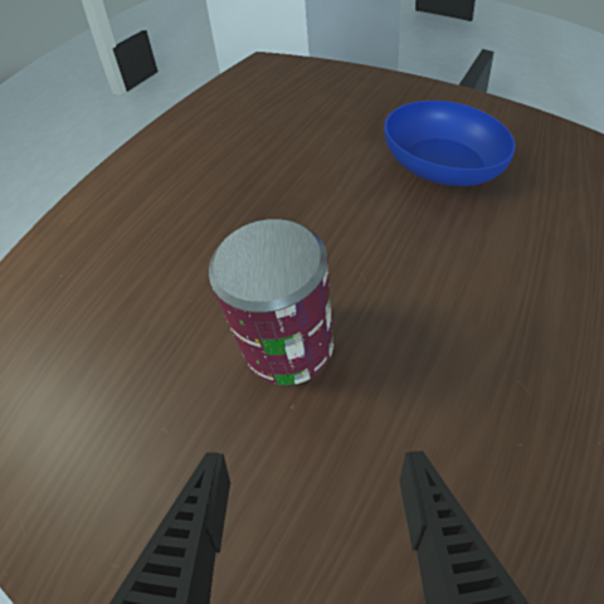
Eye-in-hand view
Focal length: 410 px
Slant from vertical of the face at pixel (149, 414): 90°
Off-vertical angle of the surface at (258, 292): 90°
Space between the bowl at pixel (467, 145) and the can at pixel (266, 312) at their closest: 191 mm
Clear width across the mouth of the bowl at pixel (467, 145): 150 mm
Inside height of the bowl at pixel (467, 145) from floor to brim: 42 mm
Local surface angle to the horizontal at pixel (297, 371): 90°
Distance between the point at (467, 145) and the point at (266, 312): 396 mm
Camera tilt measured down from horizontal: 54°
